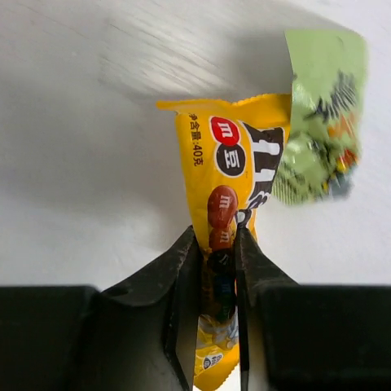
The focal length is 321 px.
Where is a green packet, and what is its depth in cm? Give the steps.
Pixel: (319, 123)
Edge pixels: (314, 200), (327, 29)
Apparent size = sqrt((327 - 314)^2 + (200 - 29)^2) = 171 px
Physical size ≈ 9.8 cm
Distance = focal length * physical size / apparent size = 321 * 9.8 / 171 = 18.4 cm
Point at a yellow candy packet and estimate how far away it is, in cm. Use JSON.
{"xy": [221, 155], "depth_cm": 11.1}
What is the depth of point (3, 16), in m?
0.128
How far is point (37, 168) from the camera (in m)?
0.150
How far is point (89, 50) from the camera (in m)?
0.141
